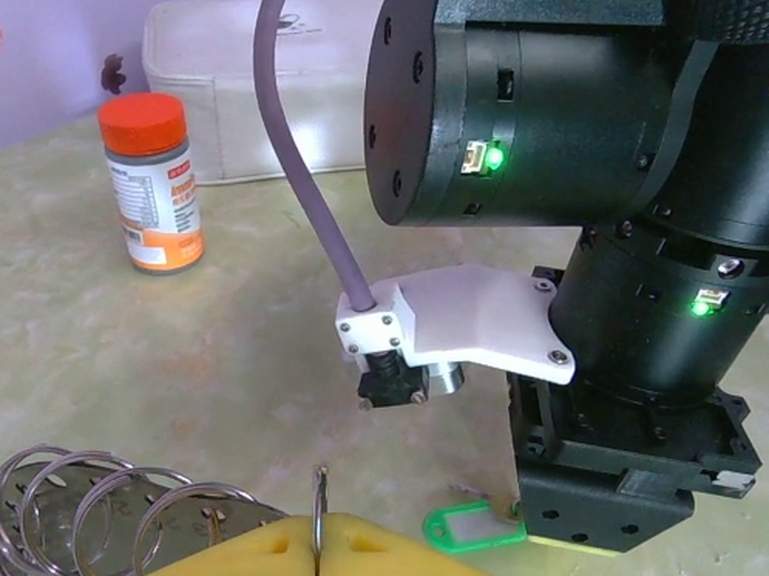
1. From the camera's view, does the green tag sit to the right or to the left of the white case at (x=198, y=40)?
right
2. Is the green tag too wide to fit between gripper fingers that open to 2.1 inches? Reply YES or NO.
NO
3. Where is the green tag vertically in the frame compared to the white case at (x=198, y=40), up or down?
down
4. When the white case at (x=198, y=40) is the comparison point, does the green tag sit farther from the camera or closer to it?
closer
